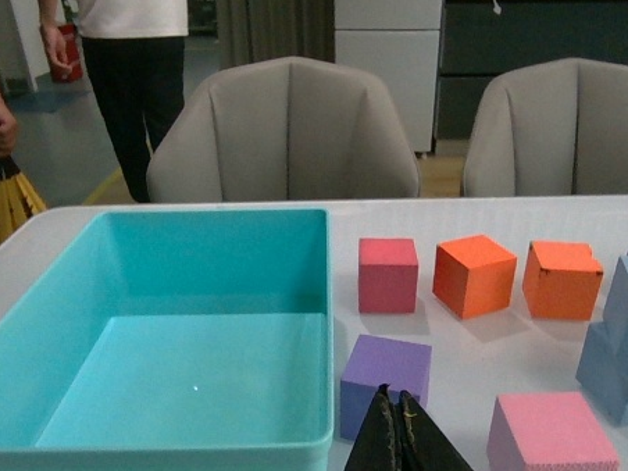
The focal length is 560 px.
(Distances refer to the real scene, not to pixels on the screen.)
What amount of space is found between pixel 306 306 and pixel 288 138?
53.9cm

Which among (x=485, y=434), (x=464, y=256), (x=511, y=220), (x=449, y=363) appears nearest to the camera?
(x=485, y=434)

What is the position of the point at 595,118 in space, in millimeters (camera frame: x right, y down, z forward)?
(529, -219, 1039)

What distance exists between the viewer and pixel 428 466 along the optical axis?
0.075 meters

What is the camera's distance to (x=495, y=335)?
54.1 cm

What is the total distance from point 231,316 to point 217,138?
54.3 cm

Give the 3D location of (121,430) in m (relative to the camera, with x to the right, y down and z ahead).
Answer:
(-0.154, 0.156, 0.438)

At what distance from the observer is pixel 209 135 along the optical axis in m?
1.032

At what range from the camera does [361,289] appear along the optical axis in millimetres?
566

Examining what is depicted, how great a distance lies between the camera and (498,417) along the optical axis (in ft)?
1.212

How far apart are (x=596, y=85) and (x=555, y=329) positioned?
69.3 centimetres

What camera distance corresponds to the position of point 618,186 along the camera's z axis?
1040 mm

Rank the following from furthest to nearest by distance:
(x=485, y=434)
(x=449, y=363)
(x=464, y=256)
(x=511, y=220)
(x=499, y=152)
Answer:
1. (x=499, y=152)
2. (x=511, y=220)
3. (x=464, y=256)
4. (x=449, y=363)
5. (x=485, y=434)

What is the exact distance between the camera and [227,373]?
0.498 meters

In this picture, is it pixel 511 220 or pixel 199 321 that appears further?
pixel 511 220

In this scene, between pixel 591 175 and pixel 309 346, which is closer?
pixel 309 346

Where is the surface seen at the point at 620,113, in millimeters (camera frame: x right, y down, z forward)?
(569, -227, 1026)

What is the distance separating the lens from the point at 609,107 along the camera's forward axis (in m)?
1.033

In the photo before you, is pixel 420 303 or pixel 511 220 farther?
pixel 511 220

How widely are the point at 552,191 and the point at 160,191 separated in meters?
0.732

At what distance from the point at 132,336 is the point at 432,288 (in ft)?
1.050

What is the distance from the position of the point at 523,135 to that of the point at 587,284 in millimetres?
569

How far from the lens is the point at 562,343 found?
0.526 m
